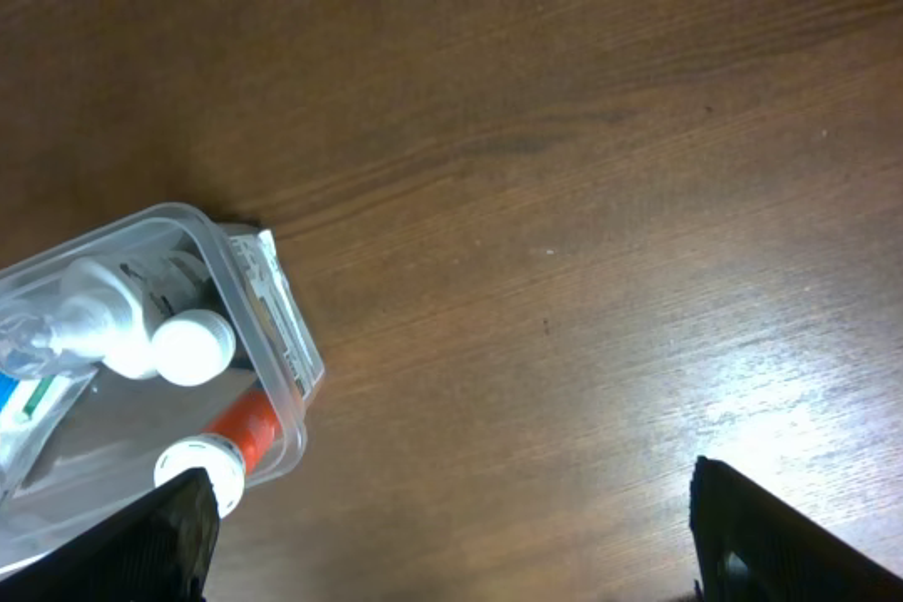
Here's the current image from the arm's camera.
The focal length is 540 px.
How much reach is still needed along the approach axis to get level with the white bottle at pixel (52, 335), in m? 0.12 m.
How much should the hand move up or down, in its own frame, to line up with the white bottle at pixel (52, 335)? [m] Down by 0.03 m.
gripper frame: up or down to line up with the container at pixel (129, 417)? Down.
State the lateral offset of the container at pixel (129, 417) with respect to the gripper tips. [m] Left by 0.20 m.
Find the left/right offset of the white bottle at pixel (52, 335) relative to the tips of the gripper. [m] Left by 0.15 m.
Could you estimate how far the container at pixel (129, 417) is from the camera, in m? 0.36 m.
